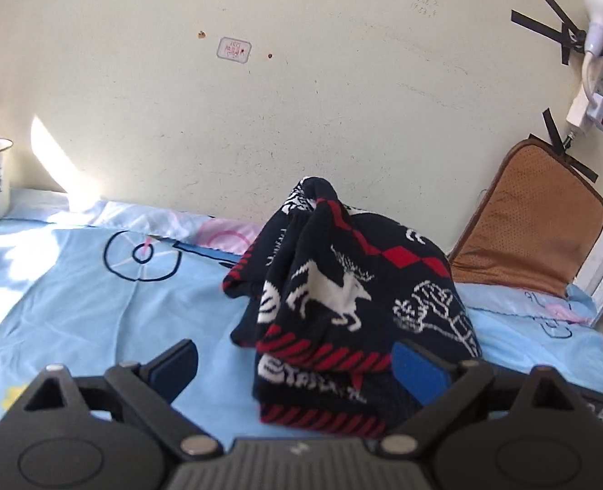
Operator: What's the range from the camera to the spot at [391, 98] (m)? No need to be exact. Leave out the unit.
Robot: 0.36
Operator: Ranking the spot at [400, 76] and the spot at [459, 193] by distance from the camera, which comes out farther?
Robot: spot at [459, 193]
Operator: How far is the spot at [470, 253] from the spot at [381, 19] (m)? No need to be exact. Leave out the unit.
Robot: 0.34
Operator: Estimate the distance that separates the spot at [141, 142] and the spot at [400, 76]. [m] No need to be exact. Leave out the unit.
Robot: 0.30
Operator: What's the distance from my viewpoint to the spot at [381, 19] (m)? No need to be exact. Leave out the unit.
Robot: 0.31
Operator: Which of the two, the spot at [470, 253] or the spot at [141, 142], is further from the camera?
Robot: spot at [470, 253]
